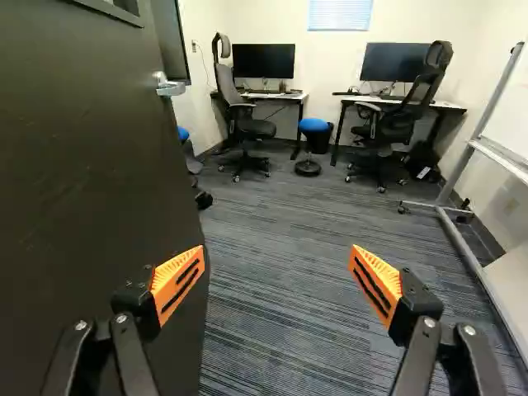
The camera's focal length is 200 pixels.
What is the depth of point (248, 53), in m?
2.433
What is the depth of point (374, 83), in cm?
242.9
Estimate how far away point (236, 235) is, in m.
1.499
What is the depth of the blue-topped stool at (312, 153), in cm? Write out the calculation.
True span ≈ 61.1 cm
Edges: (311, 175), (316, 118)
Span in pixels = √((316 - 311)² + (175 - 118)²) = 57 px
Depth = focal length · true span / span in pixels = 200 · 61.1 / 57 = 214.4 cm
